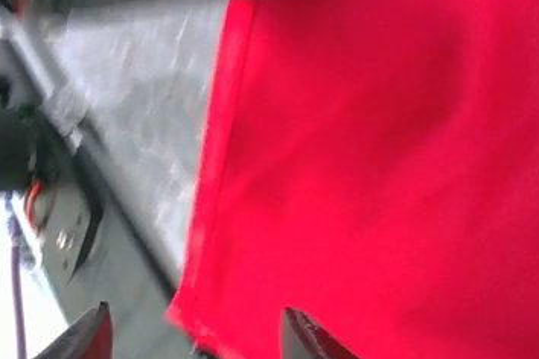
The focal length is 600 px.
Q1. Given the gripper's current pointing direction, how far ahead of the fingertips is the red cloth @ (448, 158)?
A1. approximately 4.3 cm

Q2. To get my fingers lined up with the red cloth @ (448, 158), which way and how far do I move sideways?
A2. right: 7.0 cm

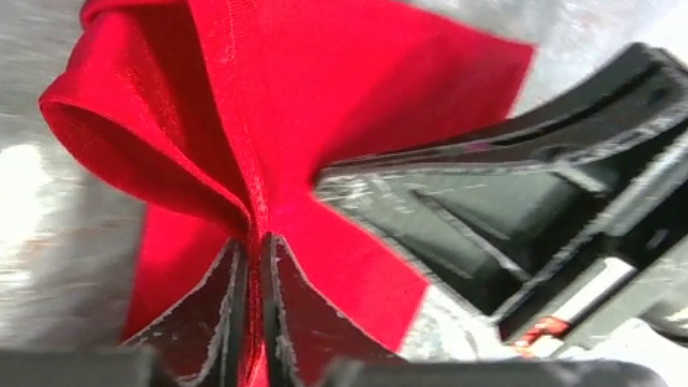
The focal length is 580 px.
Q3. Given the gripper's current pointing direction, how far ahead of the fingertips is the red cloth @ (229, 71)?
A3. approximately 3.6 cm

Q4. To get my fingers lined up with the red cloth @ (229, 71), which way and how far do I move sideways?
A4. left: 0.7 cm

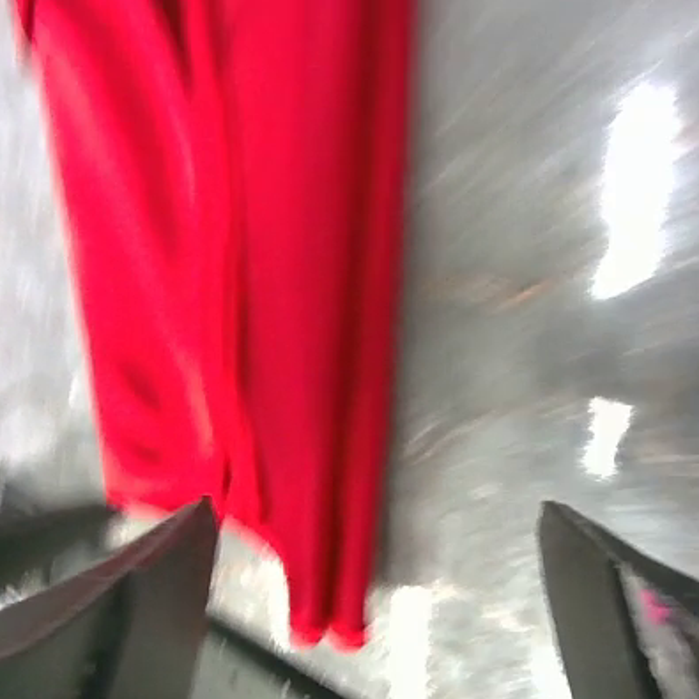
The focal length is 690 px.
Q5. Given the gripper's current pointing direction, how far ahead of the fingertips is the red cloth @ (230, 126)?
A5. approximately 11.2 cm

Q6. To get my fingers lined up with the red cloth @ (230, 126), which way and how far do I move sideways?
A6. left: 4.2 cm

